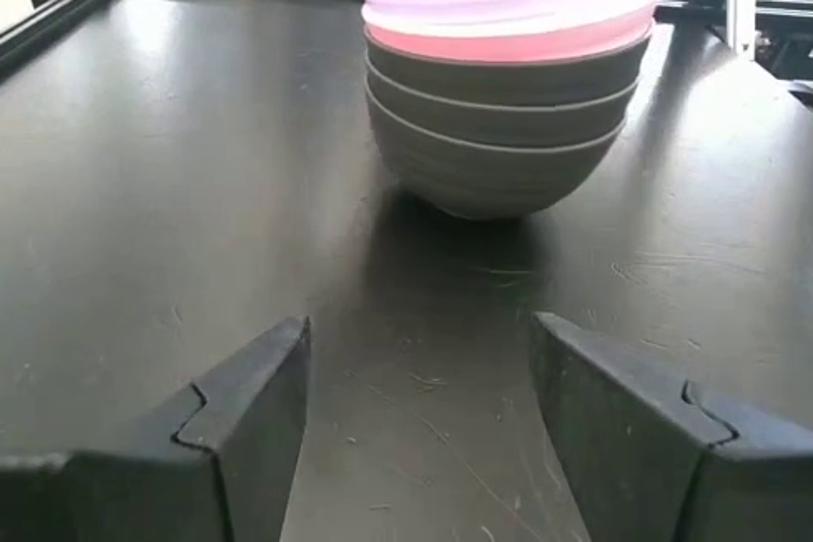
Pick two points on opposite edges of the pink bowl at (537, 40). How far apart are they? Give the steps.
Physical size: about 12.4 cm
Opposite edges: (371, 34), (646, 29)
Size in the image = sqrt((646 - 371)^2 + (34 - 29)^2) = 275 px
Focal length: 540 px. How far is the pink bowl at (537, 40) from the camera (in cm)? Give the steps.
Depth = focal length * physical size / size in the image = 540 * 12.4 / 275 = 24.3 cm
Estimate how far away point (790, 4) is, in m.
0.691
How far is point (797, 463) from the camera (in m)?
0.047
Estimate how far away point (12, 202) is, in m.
0.336
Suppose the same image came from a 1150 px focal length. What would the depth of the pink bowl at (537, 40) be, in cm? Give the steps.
Depth = focal length * physical size / size in the image = 1150 * 12.4 / 275 = 51.9 cm
